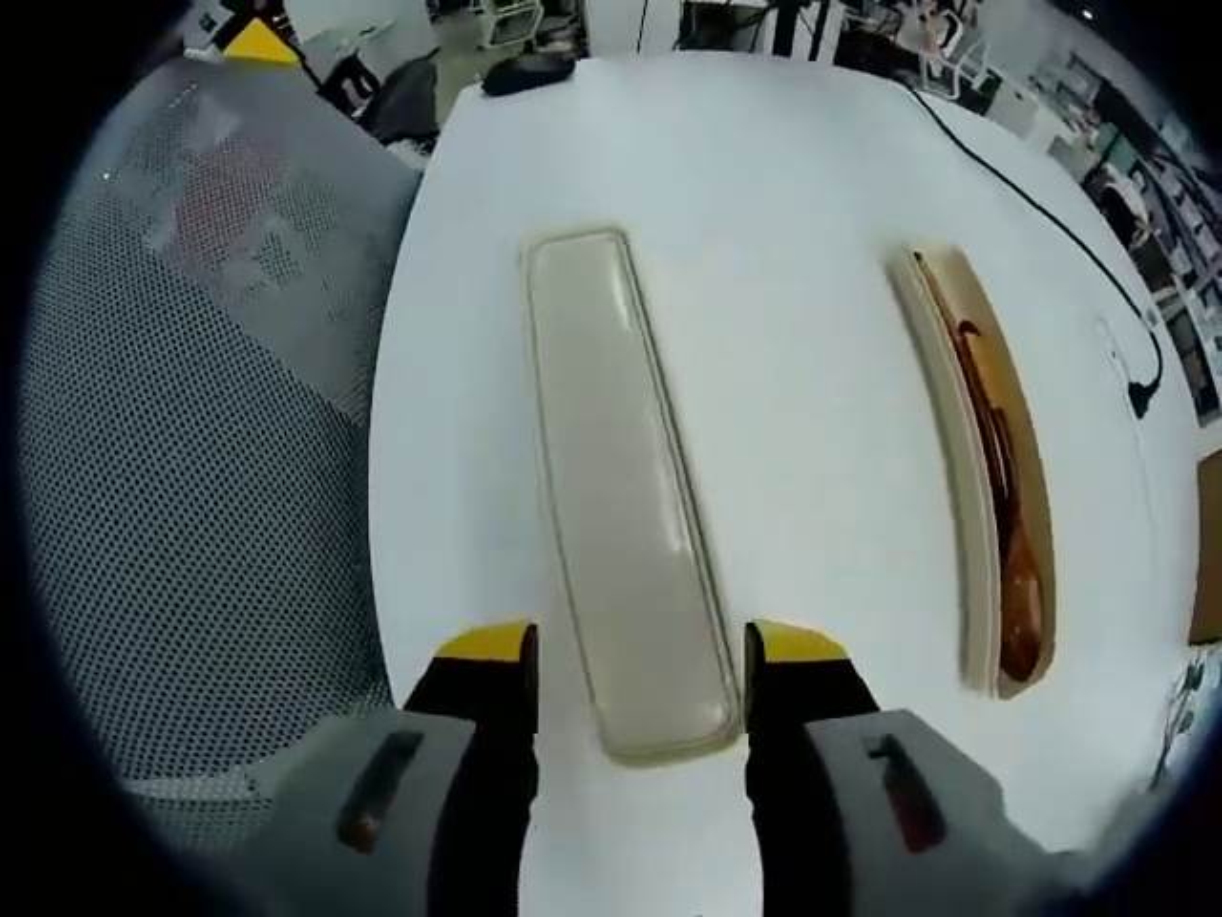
the long cream lid width: 0.053 metres
depth reading for the white table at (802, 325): 0.169 metres
the long cream lid depth estimate: 0.151 metres
